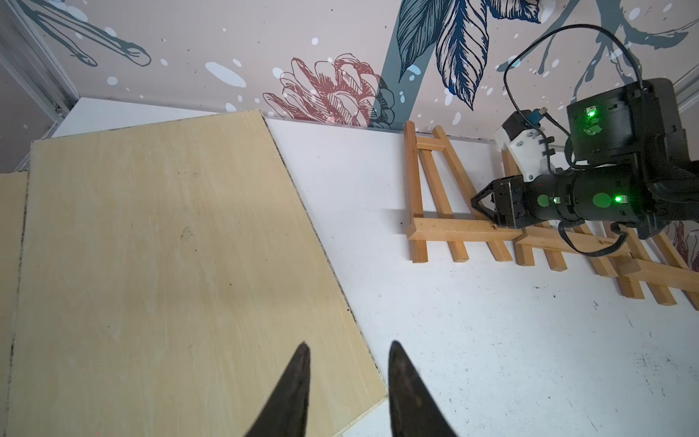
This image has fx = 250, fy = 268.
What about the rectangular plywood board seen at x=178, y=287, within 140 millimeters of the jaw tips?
No.
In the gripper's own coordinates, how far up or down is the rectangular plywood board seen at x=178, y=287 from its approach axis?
104 millimeters down.
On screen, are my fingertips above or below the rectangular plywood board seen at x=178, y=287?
Below.
